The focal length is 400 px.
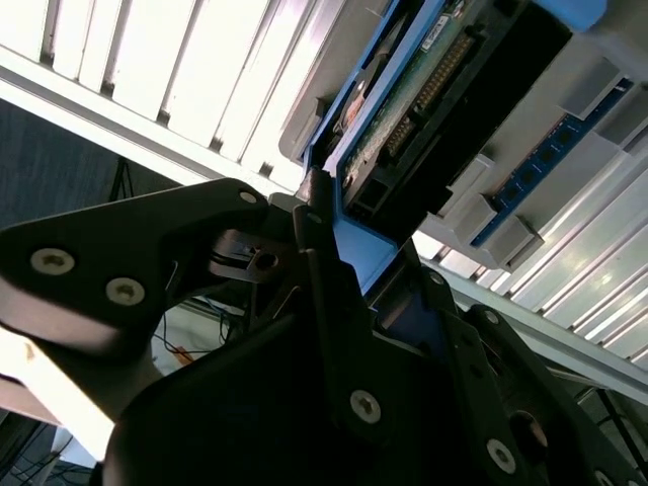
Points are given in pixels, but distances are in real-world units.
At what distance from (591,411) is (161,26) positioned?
6.102 ft

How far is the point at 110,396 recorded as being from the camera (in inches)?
2.44

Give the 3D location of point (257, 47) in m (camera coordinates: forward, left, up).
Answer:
(0.252, 0.041, 0.123)

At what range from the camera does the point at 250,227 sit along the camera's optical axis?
0.107m

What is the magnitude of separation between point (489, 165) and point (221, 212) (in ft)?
0.745

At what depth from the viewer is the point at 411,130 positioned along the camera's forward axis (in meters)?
0.121

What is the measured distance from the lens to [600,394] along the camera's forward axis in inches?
56.23

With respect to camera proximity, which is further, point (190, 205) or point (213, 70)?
point (213, 70)

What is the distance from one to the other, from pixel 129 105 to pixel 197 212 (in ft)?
0.735

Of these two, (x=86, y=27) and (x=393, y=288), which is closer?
(x=393, y=288)

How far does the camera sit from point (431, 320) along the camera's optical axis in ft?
0.342

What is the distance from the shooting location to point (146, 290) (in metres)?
0.069

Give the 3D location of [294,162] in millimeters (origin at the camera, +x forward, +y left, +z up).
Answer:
(285, 20, 55)

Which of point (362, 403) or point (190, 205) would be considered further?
point (190, 205)

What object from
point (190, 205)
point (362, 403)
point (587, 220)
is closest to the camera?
point (362, 403)

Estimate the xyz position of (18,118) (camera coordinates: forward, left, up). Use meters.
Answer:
(1.071, 0.821, 0.329)

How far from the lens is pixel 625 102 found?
0.254 m

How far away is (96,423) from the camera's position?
0.061m

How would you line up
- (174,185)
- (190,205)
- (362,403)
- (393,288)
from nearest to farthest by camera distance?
1. (362,403)
2. (190,205)
3. (393,288)
4. (174,185)

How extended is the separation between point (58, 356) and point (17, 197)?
1459mm

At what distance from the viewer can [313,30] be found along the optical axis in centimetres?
24.6

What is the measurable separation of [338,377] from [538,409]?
0.187ft

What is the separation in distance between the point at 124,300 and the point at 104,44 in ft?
0.830
